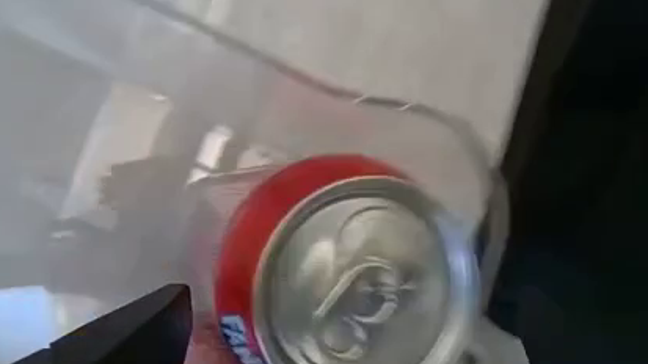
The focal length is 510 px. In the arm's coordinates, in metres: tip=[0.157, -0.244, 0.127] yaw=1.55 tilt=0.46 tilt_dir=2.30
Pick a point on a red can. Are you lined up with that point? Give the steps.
Red can: at (344, 288)
Where the gripper would land: (338, 297)
Gap right in the image ≈ 0.002 m
Gap up in the image ≈ 0.002 m
Image right, in the arm's axes = (cos(yaw), sin(yaw)) = (cos(1.55), sin(1.55)) = (0.021, 1.000)
Image up, in the arm's axes = (-sin(yaw), cos(yaw)) = (-1.000, 0.021)
Move = gap right × image right + gap up × image up = 0.002 × (0.021, 1.000) + 0.002 × (-1.000, 0.021) = (-0.002, 0.002) m
Target = tip + move = (0.157, -0.244) + (-0.002, 0.002) = (0.155, -0.242) m
Length of the move = √((-0.002)² + 0.002²) = 0.003 m
Lined up (within 0.02 m)? 0.003 < 0.02, so yes
